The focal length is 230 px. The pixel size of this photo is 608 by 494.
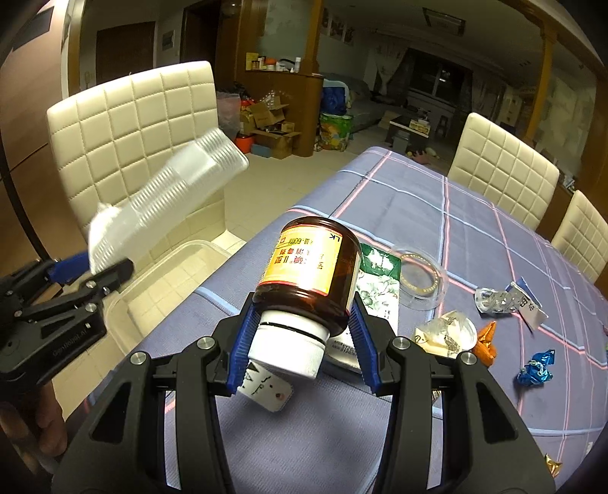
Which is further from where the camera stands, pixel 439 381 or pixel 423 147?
pixel 423 147

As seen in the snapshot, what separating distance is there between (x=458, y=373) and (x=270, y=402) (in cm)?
13.2

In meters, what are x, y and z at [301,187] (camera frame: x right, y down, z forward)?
(-0.017, -0.457, 1.865)

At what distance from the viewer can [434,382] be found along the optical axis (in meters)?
0.062

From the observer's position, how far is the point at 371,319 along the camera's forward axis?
0.302 ft

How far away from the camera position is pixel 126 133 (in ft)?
1.051

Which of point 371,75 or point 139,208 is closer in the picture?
point 139,208

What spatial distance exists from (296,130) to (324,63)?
7.292 feet

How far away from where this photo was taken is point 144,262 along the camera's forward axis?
1.590 feet

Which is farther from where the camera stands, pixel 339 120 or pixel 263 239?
pixel 339 120

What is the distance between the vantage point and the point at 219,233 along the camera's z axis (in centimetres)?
69.2

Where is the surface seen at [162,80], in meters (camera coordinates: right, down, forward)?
(-0.291, -0.336, 0.328)

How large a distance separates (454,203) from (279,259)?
1.467ft

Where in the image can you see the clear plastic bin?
[160, 281]

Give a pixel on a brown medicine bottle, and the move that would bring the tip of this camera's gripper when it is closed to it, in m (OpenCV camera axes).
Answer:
(310, 277), offset (0.001, -0.023, -0.040)

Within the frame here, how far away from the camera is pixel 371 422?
132mm

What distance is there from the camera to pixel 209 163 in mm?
174

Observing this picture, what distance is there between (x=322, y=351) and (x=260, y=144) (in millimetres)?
2406

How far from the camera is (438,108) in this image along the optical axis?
14.186 feet
